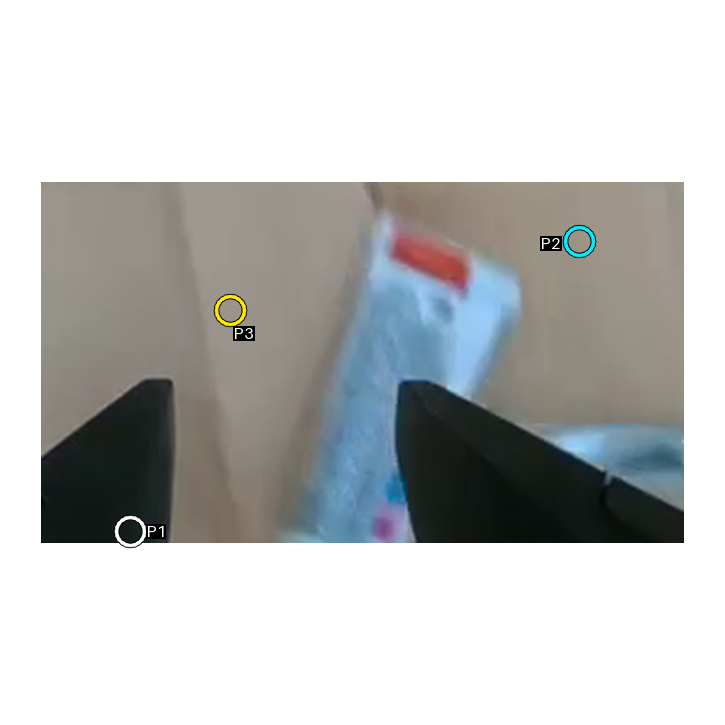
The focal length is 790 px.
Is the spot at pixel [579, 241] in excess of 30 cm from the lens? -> no
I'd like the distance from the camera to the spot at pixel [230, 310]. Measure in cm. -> 18.3 cm
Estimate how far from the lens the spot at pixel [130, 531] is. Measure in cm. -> 7.7 cm
